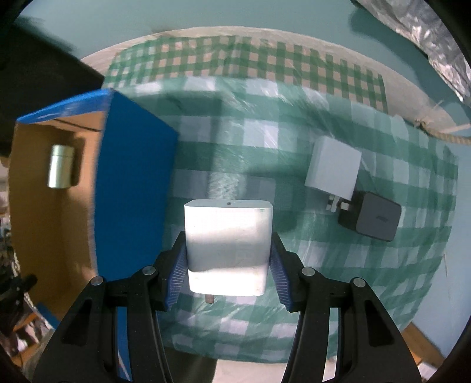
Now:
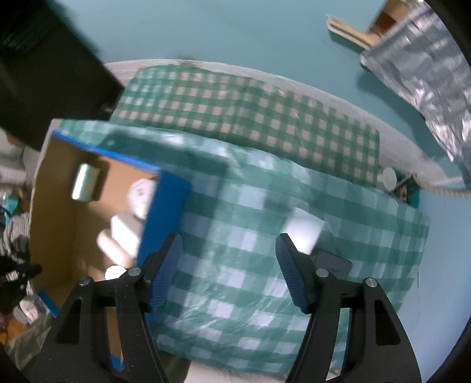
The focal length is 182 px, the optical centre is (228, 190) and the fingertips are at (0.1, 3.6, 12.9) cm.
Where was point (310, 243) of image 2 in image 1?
[348, 185]
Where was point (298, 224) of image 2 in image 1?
[328, 159]
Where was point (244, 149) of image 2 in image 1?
[239, 79]
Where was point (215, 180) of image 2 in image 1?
[207, 121]
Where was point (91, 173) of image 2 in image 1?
[65, 154]
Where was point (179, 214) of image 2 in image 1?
[169, 173]
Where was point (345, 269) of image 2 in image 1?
[396, 215]
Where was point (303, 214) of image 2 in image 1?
[334, 145]
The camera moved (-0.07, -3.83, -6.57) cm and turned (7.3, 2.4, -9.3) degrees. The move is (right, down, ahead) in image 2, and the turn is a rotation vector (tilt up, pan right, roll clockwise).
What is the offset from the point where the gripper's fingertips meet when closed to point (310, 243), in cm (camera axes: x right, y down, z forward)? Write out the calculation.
In image 1: (348, 185)
Lens distortion: too large to triangulate
Depth by eye ≈ 21.1 cm
Right of the camera ≈ 10.6 cm
Down from the camera ≈ 6.8 cm
Offset = (right, down, depth) − fingertips = (10.6, 6.8, 21.1) − (0.1, 3.6, 12.9) = (10.5, 3.2, 8.2) cm
Is that point where the fingertips would close? no
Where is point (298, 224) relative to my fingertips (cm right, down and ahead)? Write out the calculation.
In image 1: (328, 159)
Lens distortion: too large to triangulate
Depth by eye ≈ 21.5 cm
Right of the camera ≈ 8.8 cm
Down from the camera ≈ 4.3 cm
Offset = (right, down, depth) − fingertips = (8.8, 4.3, 21.5) − (0.1, 3.6, 12.9) = (8.7, 0.7, 8.6) cm
Is that point where the fingertips would close? no
